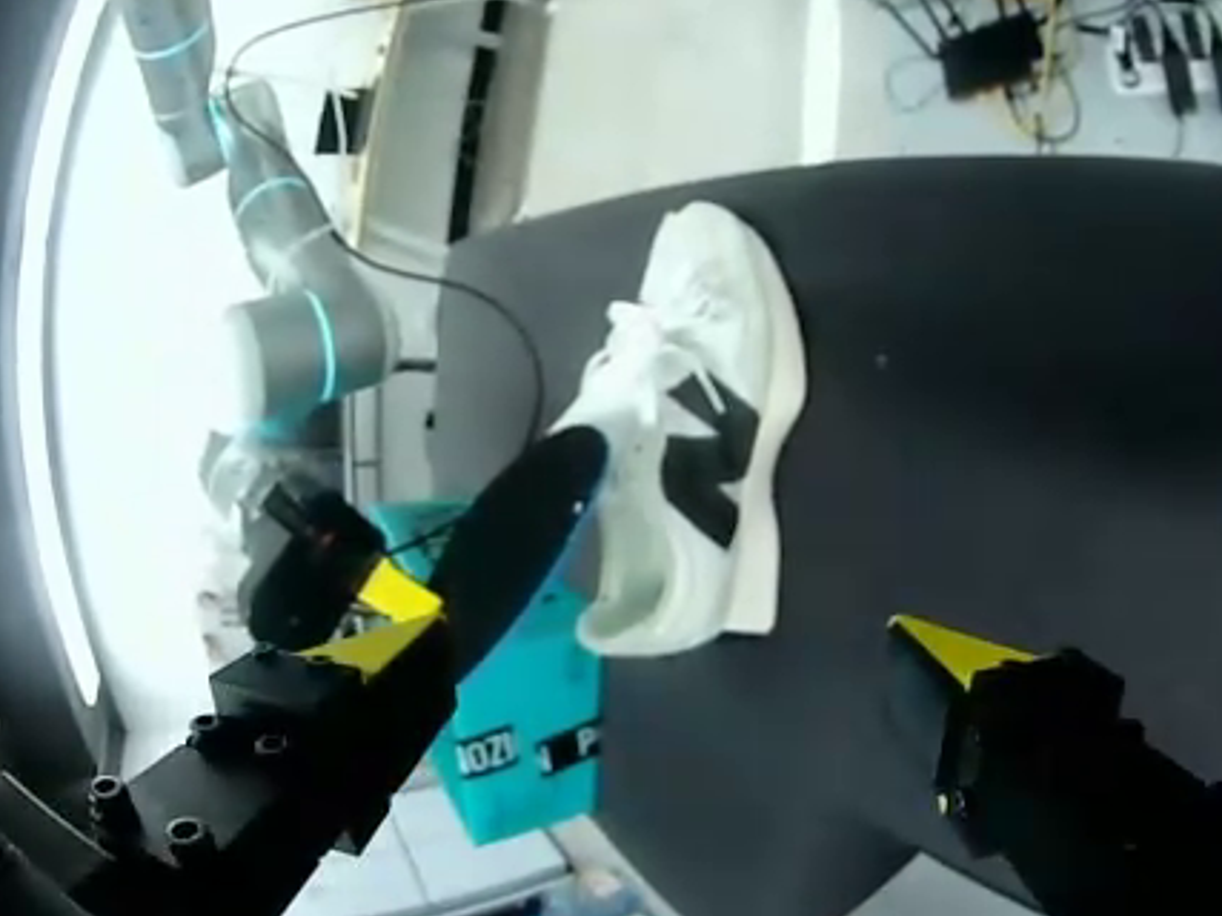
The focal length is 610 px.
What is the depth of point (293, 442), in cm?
42.8
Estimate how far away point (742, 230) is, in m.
0.36
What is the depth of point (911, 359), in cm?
30.3
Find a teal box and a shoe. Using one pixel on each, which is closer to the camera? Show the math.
Teal box: at (516, 745), depth ~ 52.1 cm
Shoe: at (696, 385), depth ~ 34.8 cm
Compare the depths: 34.8 < 52.1
Closer to the camera: shoe
